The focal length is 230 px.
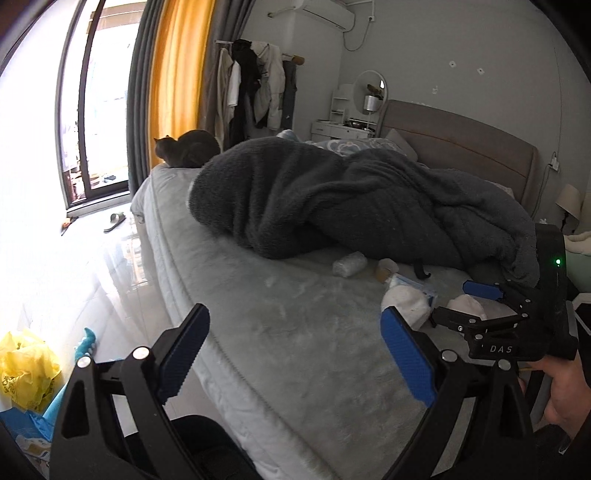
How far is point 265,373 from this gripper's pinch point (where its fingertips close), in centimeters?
13.5

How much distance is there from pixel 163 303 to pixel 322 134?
7.486 feet

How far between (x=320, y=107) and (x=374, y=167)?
7.580ft

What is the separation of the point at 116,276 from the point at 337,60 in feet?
9.970

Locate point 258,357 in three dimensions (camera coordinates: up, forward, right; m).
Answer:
(-0.127, 0.229, -0.039)

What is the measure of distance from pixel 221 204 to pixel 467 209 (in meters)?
0.534

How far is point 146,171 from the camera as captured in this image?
1.451 m

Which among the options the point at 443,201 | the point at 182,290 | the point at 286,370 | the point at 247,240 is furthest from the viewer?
the point at 443,201

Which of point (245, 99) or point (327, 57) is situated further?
point (327, 57)

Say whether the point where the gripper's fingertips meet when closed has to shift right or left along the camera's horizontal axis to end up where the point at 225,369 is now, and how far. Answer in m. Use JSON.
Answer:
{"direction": "left", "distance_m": 0.078}

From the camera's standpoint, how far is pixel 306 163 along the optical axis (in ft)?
1.382

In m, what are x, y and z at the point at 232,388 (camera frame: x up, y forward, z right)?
(-0.163, 0.212, -0.069)

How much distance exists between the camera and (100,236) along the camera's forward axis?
1118mm

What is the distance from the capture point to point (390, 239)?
1.328 ft

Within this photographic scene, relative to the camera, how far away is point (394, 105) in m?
1.763

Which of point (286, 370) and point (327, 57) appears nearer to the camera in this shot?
point (286, 370)

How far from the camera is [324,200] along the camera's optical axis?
34.9 centimetres

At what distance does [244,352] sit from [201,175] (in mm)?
304

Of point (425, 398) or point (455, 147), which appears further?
point (455, 147)

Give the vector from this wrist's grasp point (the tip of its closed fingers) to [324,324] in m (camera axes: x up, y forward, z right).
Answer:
(-0.066, 0.143, 0.039)

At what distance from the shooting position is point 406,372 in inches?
3.12

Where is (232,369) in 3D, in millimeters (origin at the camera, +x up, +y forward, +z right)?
(-141, 221, -69)

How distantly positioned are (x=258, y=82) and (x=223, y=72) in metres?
0.345

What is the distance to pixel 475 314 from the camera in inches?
9.93

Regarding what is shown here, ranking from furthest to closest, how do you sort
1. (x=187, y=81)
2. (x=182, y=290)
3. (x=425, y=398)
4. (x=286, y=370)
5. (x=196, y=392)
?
(x=187, y=81) → (x=196, y=392) → (x=182, y=290) → (x=286, y=370) → (x=425, y=398)

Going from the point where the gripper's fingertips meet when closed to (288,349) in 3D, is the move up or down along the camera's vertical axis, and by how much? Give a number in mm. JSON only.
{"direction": "down", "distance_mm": 84}

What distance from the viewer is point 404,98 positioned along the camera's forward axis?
68.19 inches
